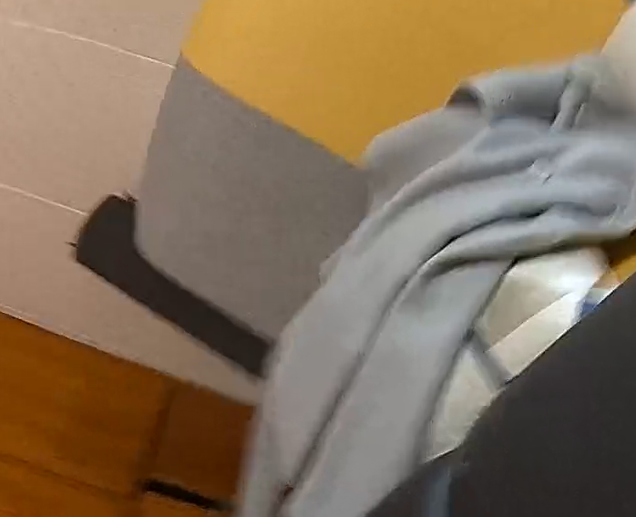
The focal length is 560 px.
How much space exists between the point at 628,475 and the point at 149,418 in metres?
1.337

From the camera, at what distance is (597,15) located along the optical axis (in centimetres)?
54.4

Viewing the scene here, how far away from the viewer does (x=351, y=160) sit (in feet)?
2.478

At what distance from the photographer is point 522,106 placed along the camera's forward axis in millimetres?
540

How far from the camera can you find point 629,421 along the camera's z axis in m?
0.153

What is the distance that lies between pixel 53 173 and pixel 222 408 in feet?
2.457

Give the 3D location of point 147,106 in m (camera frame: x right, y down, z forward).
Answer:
(-0.339, -0.311, 1.043)

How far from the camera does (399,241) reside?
56.8 cm

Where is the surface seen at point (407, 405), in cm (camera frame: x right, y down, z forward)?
(8.6, 14.0, 52.2)

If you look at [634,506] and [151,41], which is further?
[151,41]

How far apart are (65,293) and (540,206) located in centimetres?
118.8

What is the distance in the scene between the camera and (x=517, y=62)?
603 millimetres

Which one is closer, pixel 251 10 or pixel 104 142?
pixel 251 10

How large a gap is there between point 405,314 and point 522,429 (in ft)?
1.061

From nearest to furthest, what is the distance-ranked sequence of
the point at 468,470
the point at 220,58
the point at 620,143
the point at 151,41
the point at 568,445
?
the point at 568,445, the point at 468,470, the point at 620,143, the point at 220,58, the point at 151,41

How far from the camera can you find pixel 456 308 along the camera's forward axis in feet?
1.638

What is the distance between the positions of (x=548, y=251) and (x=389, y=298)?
0.162 m

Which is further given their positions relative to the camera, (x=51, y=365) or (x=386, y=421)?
(x=51, y=365)

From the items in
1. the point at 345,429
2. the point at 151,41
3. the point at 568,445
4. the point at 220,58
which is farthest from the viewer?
the point at 151,41

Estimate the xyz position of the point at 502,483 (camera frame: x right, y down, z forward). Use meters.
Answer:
(0.072, 0.088, 0.201)

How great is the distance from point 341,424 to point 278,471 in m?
0.208

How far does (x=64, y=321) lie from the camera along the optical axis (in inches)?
54.21

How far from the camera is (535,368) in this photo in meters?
0.220
